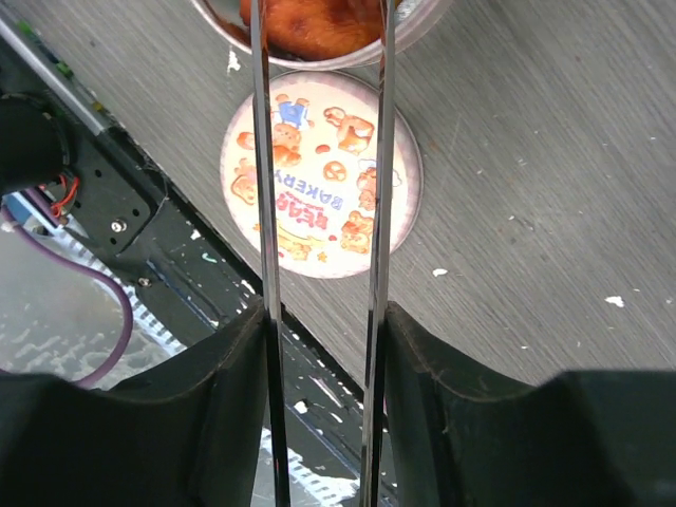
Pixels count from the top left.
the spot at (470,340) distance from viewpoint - 29 cm
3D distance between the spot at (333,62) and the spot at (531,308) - 20 cm
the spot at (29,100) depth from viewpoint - 30 cm
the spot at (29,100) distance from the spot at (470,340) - 36 cm
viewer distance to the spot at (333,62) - 18 cm
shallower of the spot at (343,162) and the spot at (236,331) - the spot at (236,331)
